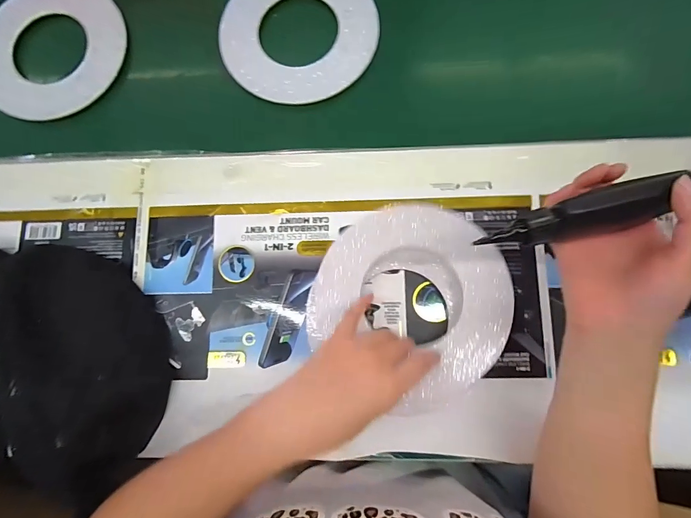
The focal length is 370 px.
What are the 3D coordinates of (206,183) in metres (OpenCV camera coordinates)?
(-0.166, -0.090, 0.446)

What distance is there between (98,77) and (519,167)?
0.509 meters

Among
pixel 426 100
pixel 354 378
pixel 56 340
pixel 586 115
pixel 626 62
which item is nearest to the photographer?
pixel 354 378

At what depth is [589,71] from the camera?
2.892ft

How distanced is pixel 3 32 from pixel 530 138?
3.532 feet

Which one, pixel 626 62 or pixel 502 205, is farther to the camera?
pixel 626 62

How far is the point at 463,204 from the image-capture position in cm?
42.4

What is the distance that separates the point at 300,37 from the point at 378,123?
2.181 feet

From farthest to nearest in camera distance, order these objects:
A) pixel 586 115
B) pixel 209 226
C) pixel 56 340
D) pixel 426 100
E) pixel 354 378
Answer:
pixel 426 100 > pixel 586 115 > pixel 209 226 > pixel 56 340 > pixel 354 378

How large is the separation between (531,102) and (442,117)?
0.232m

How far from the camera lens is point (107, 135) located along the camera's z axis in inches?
19.00

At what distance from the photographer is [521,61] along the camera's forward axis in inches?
37.62

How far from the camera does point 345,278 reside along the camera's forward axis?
0.398m

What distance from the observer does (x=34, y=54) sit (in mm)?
489

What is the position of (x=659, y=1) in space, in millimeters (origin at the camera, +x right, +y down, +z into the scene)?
(622, -509, 742)

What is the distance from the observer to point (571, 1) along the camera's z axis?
2.762ft

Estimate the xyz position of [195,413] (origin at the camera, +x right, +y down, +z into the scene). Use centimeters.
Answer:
(-16.2, 16.7, 40.5)

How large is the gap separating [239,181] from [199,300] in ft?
0.481

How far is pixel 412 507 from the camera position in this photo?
29.5cm

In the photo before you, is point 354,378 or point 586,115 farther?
point 586,115

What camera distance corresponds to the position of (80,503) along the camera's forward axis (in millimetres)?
347

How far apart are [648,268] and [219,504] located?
363 mm
